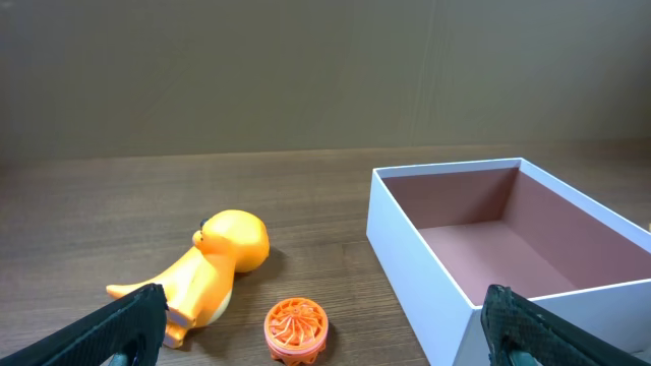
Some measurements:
For the box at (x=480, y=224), what's the left/right correction for the gripper?
Answer: 7.9 inches right.
What's the forward offset of the box from the fingertips along the tool axis?
Answer: 11.5 inches.
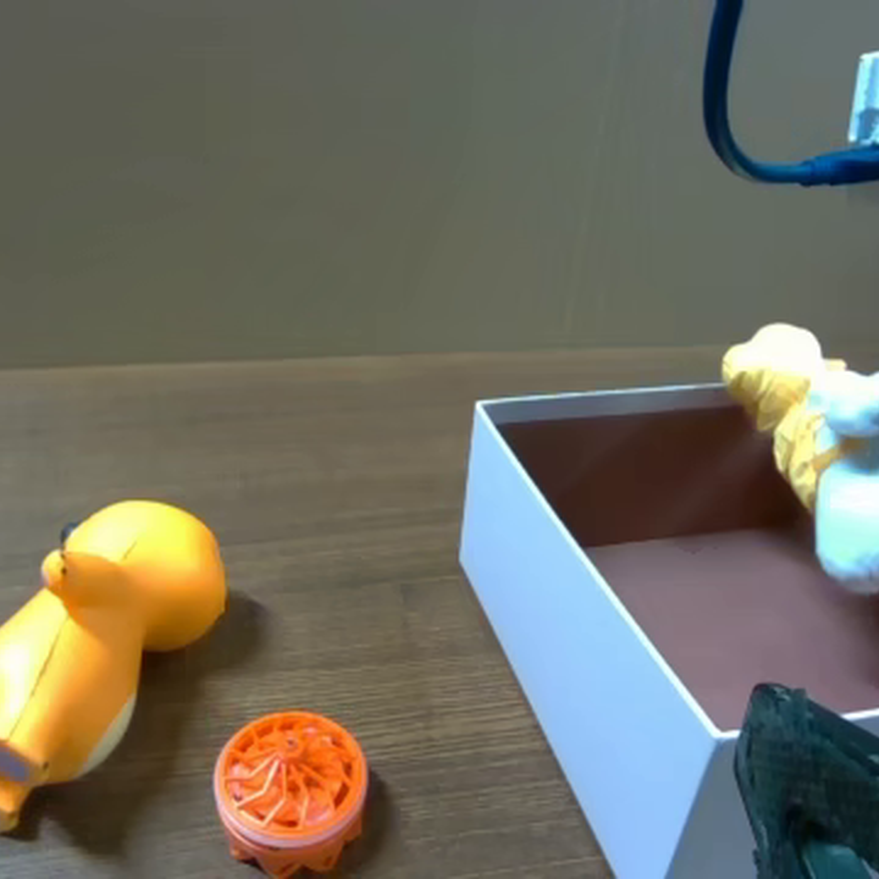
For the box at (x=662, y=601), what's the left/right correction for the gripper?
Answer: 5.7 inches right.
What's the forward offset of the box from the fingertips along the tool axis?
Answer: 9.4 inches.
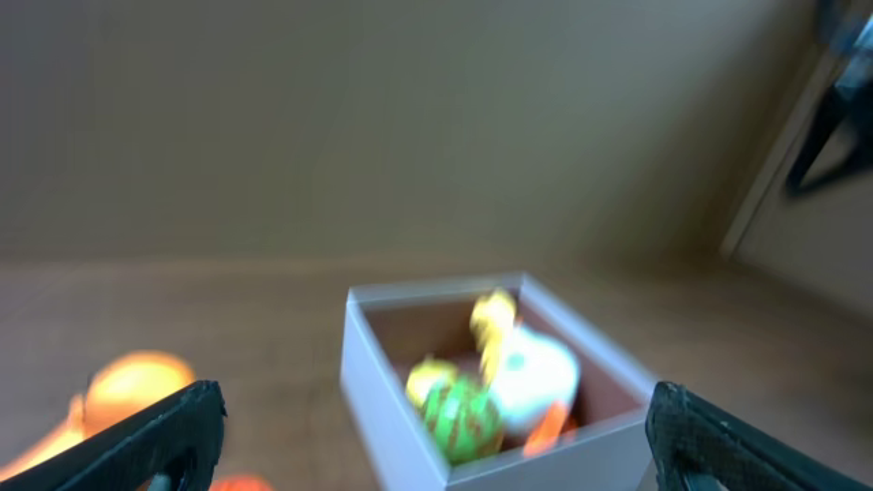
For the box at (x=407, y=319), what's the left/right correction for the gripper?
Answer: 1.2 inches left.
What's the forward offset of the rounded green toy from the fingertips along the tool axis?
Answer: 6.4 inches.
